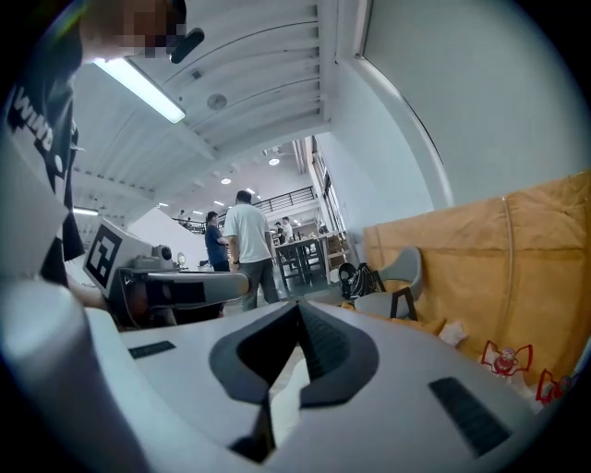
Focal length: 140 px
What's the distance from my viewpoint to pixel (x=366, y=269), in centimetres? 152 centimetres
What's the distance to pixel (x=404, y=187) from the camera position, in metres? 0.86 metres
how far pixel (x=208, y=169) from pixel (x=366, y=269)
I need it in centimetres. 288 centimetres
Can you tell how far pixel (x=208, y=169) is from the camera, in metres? 2.07 metres
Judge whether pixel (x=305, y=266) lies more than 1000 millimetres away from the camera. Yes
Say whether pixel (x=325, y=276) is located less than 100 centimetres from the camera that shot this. No
